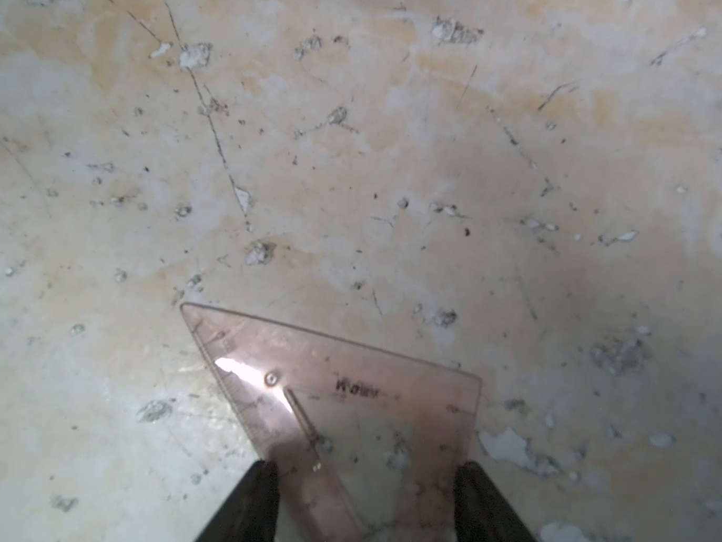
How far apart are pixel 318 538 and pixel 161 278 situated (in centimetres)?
8.1

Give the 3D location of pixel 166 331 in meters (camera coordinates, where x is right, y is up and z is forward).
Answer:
(-0.055, -0.016, 0.100)

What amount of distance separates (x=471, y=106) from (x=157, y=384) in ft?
0.383

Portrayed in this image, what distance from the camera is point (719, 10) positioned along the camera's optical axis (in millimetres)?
105

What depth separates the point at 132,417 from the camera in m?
0.098

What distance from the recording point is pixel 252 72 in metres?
0.105

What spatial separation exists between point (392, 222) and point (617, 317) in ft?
0.222

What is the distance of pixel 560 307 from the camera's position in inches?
3.91

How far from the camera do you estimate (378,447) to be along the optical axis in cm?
9.6

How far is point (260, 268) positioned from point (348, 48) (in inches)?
2.59

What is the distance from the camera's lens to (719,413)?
0.097m

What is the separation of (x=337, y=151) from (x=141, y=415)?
8.9 centimetres

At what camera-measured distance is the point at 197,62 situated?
106 millimetres

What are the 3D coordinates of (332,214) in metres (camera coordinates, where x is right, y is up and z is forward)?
(-0.008, 0.015, 0.102)

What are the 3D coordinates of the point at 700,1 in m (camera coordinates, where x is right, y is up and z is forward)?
(0.100, 0.074, 0.106)

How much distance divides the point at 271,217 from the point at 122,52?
6.5cm

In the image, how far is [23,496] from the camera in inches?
3.81

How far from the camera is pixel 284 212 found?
0.102m
